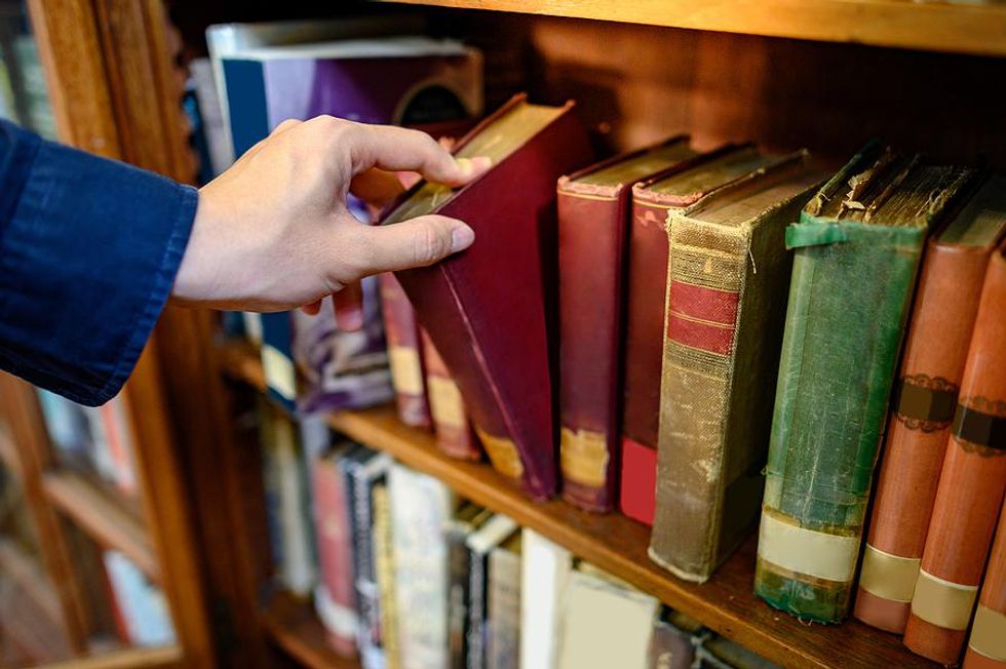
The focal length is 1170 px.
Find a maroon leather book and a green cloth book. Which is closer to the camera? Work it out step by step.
Maroon leather book: pixel (503, 283), depth ~ 76.2 cm
Green cloth book: pixel (841, 370), depth ~ 64.2 cm
Compare the depths: 64.2 < 76.2
Closer to the camera: green cloth book
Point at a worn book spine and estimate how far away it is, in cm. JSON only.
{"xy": [717, 384], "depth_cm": 67.7}
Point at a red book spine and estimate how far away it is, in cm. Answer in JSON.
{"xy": [919, 431], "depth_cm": 64.6}
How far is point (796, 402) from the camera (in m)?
0.665
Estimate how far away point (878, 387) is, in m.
0.639
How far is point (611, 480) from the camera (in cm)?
80.7
